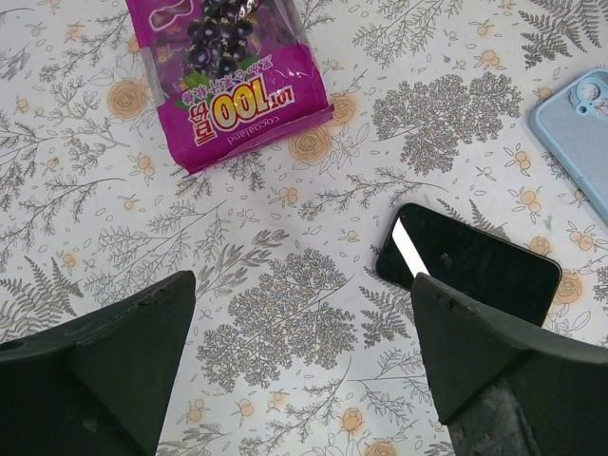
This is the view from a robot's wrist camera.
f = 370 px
Would you say the phone case located at (568, 123) is left or right of the gripper?
Right for the phone case located at (568, 123).
How far are the gripper fingertips from the purple snack packet?
18.4 centimetres from the fingertips.
how far do the fingers have to go forward to get to the phone case located at (568, 123)
19.9 centimetres along the approach axis.
